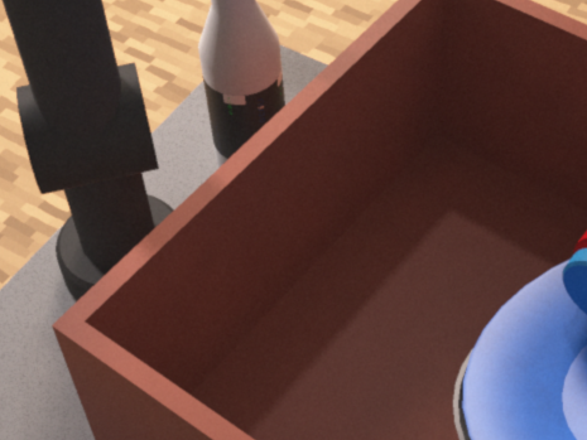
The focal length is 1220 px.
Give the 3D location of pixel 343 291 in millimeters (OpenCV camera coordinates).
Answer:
(38, 54, 923)

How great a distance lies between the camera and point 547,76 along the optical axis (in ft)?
2.910

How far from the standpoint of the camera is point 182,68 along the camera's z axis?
2.077m

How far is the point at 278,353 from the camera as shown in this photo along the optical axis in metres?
0.891

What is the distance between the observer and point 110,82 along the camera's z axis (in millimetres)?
780

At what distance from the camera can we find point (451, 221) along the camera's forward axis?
0.959 metres

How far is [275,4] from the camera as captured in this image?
7.105 ft

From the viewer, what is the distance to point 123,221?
87.3 centimetres

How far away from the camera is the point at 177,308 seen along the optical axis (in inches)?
31.44

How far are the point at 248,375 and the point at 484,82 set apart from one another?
0.938ft

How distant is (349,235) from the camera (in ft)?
3.138

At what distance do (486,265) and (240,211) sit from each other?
224 mm

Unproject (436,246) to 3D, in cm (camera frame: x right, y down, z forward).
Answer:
(11.0, 2.0, 94.5)

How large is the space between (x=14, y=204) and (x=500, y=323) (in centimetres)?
126.3

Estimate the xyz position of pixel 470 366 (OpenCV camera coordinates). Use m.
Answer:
(0.109, 0.090, 0.755)
